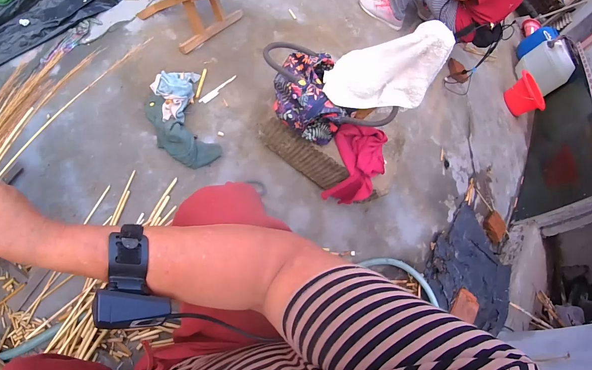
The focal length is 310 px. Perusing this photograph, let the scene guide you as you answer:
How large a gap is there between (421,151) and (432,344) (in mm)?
1145

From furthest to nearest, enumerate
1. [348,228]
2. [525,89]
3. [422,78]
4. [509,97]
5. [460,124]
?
1. [509,97]
2. [525,89]
3. [460,124]
4. [348,228]
5. [422,78]

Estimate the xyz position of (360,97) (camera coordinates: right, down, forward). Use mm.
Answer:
(142, -185, 637)

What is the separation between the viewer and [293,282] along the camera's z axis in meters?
0.265

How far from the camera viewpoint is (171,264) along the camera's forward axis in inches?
9.84

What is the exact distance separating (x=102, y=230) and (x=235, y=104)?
0.717 m

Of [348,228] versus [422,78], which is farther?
[348,228]

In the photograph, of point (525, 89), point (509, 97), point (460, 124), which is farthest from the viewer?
point (509, 97)

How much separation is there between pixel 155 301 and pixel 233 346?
0.619ft

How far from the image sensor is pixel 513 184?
1.553m

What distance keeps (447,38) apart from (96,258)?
0.625 metres

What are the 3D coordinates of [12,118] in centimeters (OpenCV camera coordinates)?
(-47.4, -10.3, 34.7)

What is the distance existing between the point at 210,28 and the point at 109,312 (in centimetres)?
95.0

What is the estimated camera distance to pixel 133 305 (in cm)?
22.5

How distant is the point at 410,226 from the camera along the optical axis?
1051mm

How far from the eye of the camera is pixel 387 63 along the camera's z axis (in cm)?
57.4

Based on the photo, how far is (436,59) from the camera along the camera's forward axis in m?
0.508

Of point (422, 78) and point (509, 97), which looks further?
point (509, 97)

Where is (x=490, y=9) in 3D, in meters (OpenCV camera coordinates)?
(0.857, -0.702, 0.958)

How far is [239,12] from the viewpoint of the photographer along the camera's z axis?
97.6cm

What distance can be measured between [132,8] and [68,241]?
99.5cm

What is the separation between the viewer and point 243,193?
400 mm
